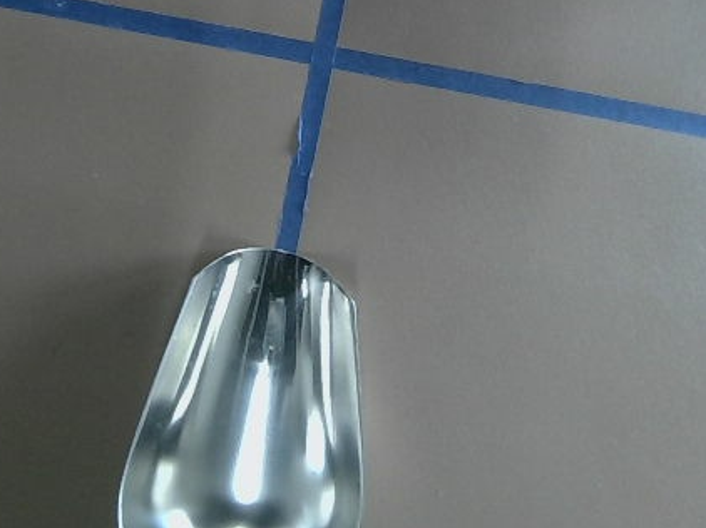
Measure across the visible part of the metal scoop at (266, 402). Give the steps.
Physical span ≈ 8.8 cm
Edge pixels: (146, 402), (357, 402)
Span in the image = 357 - 146 = 211 px
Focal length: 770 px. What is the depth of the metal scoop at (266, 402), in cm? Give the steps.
Distance = focal length * physical span / span in the image = 770 * 8.8 / 211 = 32.1 cm
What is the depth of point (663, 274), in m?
0.349
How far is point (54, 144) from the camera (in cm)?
34.2
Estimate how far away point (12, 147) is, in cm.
34.1
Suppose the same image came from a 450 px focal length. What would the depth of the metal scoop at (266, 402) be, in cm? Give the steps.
Distance = focal length * physical span / span in the image = 450 * 8.8 / 211 = 18.8 cm
